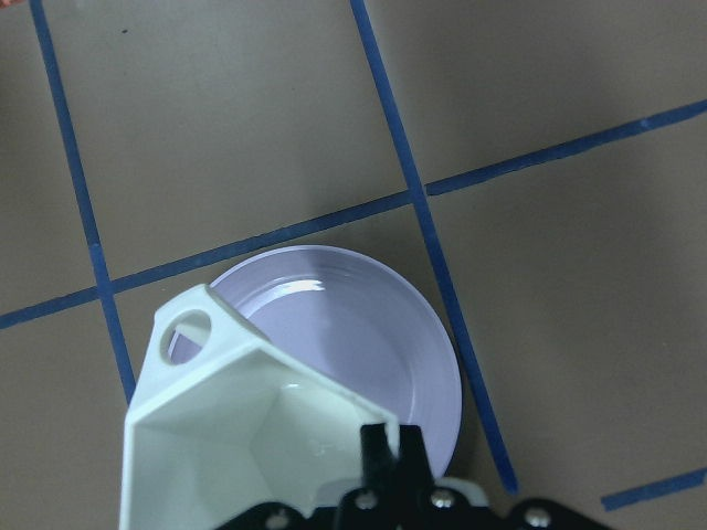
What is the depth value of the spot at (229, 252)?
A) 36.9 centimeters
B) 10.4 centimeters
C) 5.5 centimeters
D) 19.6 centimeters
A
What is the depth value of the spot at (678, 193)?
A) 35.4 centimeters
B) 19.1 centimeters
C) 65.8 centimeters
A
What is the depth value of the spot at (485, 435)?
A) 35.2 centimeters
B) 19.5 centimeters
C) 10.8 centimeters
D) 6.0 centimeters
A
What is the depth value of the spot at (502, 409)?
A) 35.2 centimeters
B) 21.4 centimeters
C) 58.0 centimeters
A
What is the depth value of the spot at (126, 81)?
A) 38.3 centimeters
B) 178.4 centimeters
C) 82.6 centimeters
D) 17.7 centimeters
A
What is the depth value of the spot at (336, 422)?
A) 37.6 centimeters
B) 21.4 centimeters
B
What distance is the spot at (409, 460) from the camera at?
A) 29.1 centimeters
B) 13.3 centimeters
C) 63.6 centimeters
B
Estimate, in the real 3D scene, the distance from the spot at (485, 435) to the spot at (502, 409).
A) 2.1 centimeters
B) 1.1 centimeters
A
